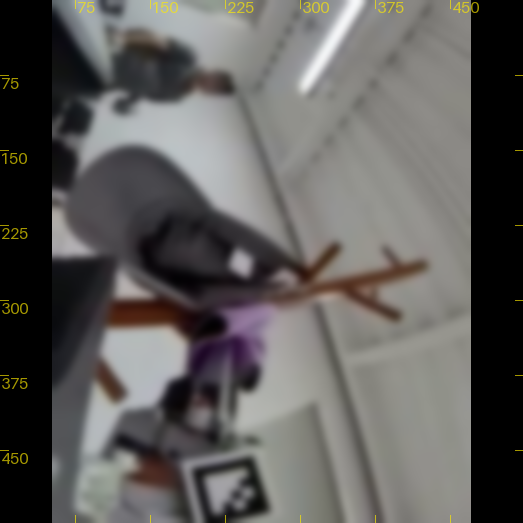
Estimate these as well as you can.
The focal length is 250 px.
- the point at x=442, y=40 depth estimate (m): 1.09
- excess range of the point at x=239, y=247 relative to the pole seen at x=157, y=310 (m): 0.05
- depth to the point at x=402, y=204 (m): 1.69
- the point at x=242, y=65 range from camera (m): 2.83
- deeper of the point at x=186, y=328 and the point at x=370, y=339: point at x=370, y=339
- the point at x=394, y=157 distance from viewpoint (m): 1.67
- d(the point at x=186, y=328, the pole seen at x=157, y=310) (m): 0.06
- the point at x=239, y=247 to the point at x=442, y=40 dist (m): 2.06
